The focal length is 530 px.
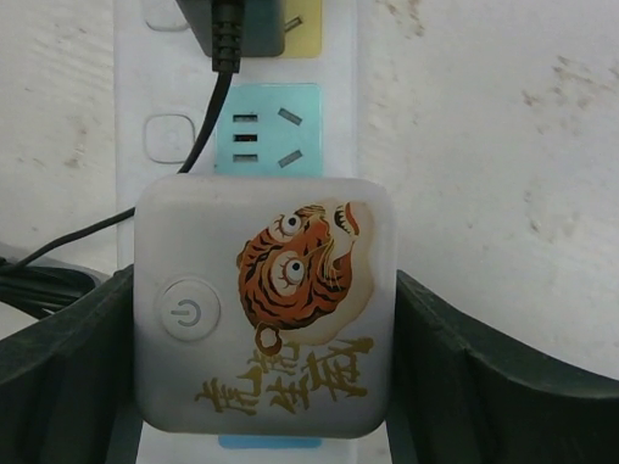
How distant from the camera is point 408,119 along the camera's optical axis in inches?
7.80

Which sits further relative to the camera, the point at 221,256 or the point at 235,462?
the point at 235,462

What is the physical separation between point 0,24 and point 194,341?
0.156 metres

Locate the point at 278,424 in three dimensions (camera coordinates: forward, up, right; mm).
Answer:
(110, -40, -7)

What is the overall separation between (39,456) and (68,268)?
5.19 inches

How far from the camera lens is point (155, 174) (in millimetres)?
194

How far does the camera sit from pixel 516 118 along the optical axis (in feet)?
0.657

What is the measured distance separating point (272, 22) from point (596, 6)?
0.439ft

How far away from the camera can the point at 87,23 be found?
188mm

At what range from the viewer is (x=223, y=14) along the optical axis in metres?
0.121

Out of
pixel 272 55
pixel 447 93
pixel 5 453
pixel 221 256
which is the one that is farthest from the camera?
pixel 447 93

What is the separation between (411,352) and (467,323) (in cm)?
1.4

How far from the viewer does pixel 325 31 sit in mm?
193

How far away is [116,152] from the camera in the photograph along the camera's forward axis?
0.193 m

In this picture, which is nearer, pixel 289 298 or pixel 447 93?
pixel 289 298

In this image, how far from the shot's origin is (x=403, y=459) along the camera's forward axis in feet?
0.386

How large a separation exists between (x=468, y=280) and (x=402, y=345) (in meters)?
0.098

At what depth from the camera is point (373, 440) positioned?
208mm

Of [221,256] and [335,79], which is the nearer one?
[221,256]

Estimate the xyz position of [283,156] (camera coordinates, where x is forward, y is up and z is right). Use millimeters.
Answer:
(180, 26, -9)

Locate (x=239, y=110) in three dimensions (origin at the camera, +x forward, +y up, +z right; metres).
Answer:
(0.184, 0.043, -0.025)

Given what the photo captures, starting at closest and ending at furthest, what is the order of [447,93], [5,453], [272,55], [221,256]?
[5,453] < [221,256] < [272,55] < [447,93]

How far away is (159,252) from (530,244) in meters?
0.150
